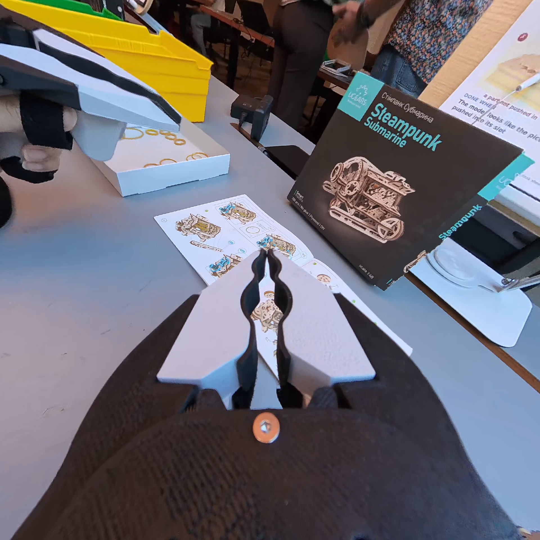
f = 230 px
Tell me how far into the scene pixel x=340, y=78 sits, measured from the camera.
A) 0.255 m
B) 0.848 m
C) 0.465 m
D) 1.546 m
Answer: D
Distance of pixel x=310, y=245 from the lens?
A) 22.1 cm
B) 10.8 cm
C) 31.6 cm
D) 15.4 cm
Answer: C
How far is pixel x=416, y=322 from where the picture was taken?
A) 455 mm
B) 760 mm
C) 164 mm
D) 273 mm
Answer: D
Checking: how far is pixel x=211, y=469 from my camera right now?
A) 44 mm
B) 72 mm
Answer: A
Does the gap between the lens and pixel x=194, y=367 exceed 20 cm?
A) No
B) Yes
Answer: A
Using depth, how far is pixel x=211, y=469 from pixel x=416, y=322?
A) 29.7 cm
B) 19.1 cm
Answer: A
